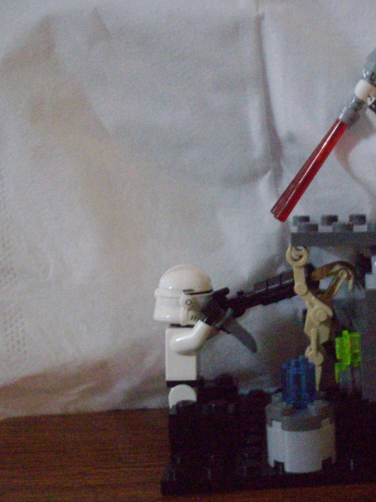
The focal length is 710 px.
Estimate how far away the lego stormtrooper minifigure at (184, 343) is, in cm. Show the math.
Edges: (179, 264), (190, 400)
True span ≈ 3.6 cm
Apparent span = √((190 - 179)² + (400 - 264)²) = 136 px
Distance from the camera = focal length · true span / apparent span = 710 · 3.6 / 136 = 18.8 cm
